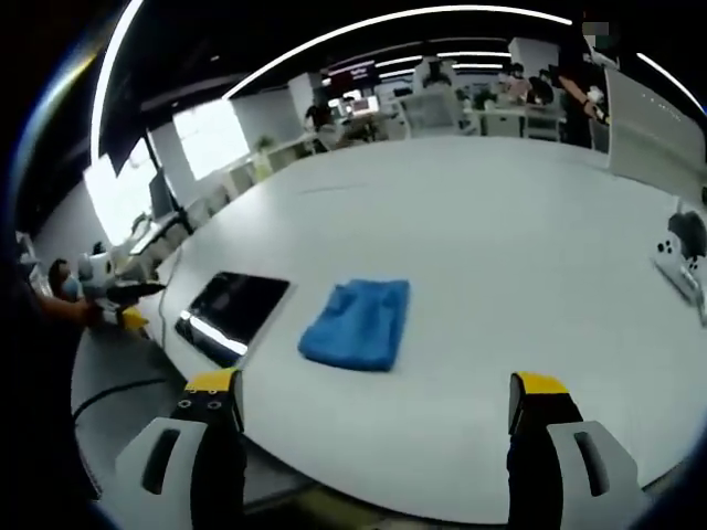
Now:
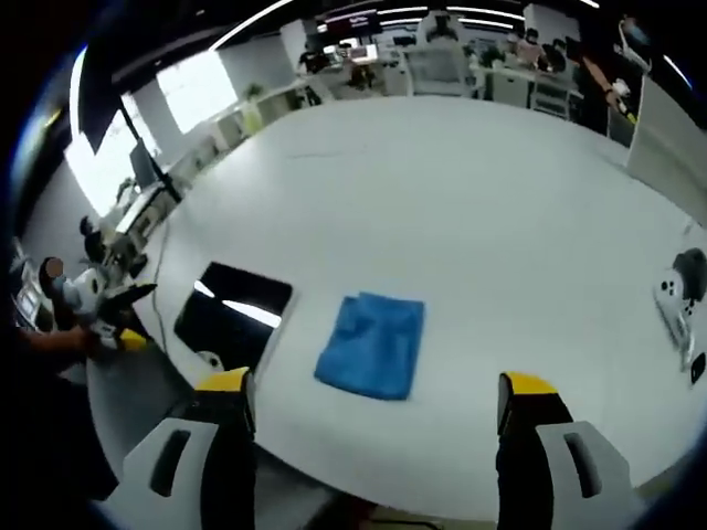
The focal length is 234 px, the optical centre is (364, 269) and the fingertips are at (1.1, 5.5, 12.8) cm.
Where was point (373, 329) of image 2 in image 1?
[357, 303]
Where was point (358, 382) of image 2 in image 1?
[340, 354]
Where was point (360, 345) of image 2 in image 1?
[344, 319]
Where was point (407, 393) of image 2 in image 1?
[390, 364]
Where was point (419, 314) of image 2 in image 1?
[403, 291]
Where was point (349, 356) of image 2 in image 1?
[333, 330]
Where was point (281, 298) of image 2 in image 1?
[277, 292]
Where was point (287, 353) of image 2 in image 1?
[276, 336]
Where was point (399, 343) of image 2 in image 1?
[382, 316]
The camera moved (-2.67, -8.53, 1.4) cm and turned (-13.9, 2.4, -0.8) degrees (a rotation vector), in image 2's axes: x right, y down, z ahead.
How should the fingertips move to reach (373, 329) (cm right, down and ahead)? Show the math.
Same point in image 1: (357, 303)
Lens distortion: small
Corrected for the turn = (357, 303) rotated by (13.9, -2.4, 0.8) degrees = (347, 246)
Disparity in y = 246 - 329 = -83 px
Pixels from centre = 246 - 269 = -23 px
Depth = (focal length * move down - pixels from centre * move ahead) / disparity = (234 * (-8.53) - (-23) * 1.4) / (-83) = (-1996.02 - (-32.2)) / (-83) = -1963.82 / (-83) = 23.7 cm
Right of the camera = (x - centre x) * depth / focal length = (373 - 364) * 23.7 / 234 = 0.9 cm
Down from the camera = (y - centre y) * depth / focal length = (329 - 269) * 23.7 / 234 = 6.1 cm
From the fingertips = (right, down, depth) - fingertips = (0.9, 6.1, 23.7) - (1.1, 5.5, 12.8) = (-0.2, 0.6, 10.9) cm
Between the fingers? no
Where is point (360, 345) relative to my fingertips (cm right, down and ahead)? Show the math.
Same point in image 1: (344, 319)
Lens distortion: small
Corrected for the turn = (344, 319) rotated by (13.9, -2.4, 0.8) degrees = (334, 261)
Disparity in y = 261 - 345 = -84 px
Pixels from centre = 261 - 269 = -8 px
Depth = (focal length * move down - pixels from centre * move ahead) / disparity = (234 * (-8.53) - (-8) * 1.4) / (-84) = (-1996.02 - (-11.2)) / (-84) = -1984.82 / (-84) = 23.6 cm
Right of the camera ~ -0.4 cm
Down from the camera ~ 8.0 cm
From the fingertips = (right, down, depth) - fingertips = (-0.4, 8.0, 23.6) - (1.1, 5.5, 12.8) = (-1.5, 2.5, 10.8) cm
Between the fingers? no
